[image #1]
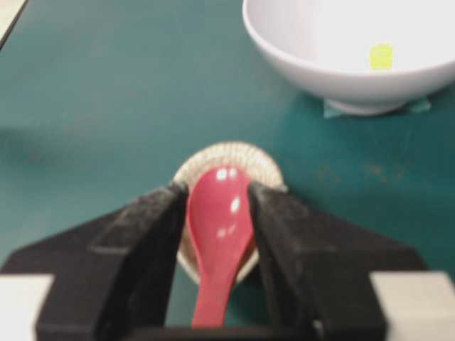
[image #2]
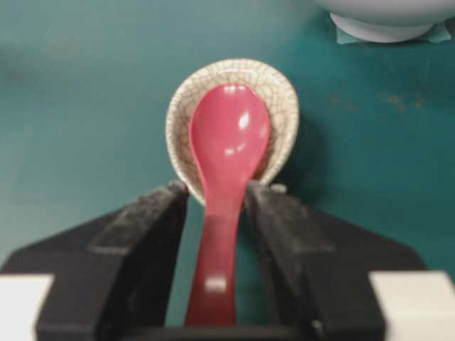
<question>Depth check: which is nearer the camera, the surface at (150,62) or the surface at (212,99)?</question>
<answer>The surface at (212,99) is closest.</answer>
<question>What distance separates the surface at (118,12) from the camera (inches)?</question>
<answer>Approximately 13 inches.</answer>
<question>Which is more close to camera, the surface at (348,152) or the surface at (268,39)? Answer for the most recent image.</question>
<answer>The surface at (348,152).</answer>
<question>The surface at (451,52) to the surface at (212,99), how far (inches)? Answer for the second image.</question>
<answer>roughly 6 inches</answer>
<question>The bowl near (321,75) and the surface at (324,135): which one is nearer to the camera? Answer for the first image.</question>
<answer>I'd say the bowl near (321,75).</answer>
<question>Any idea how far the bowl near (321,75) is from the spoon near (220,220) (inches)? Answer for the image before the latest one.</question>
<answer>approx 4 inches</answer>
